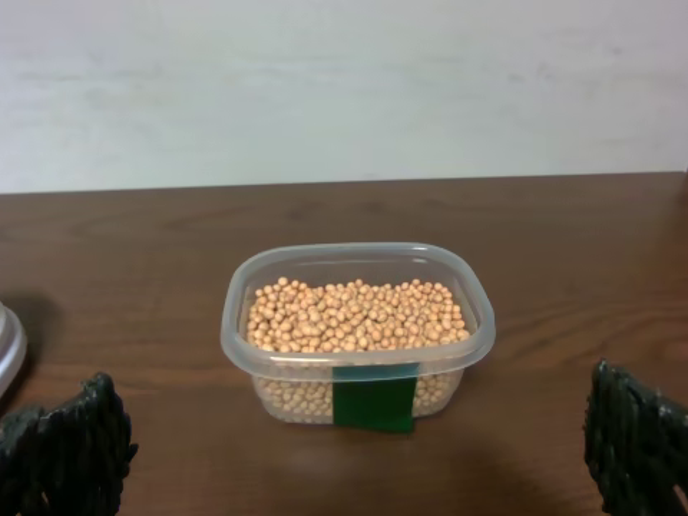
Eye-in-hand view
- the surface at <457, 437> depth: 28.3 cm
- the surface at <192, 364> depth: 33.6 cm
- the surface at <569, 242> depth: 48.0 cm
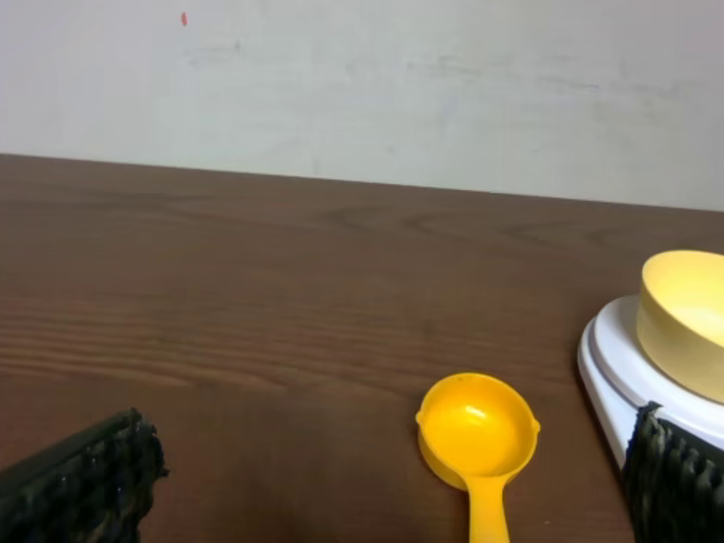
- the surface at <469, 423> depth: 29.0 cm
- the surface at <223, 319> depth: 36.6 cm
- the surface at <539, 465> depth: 27.3 cm
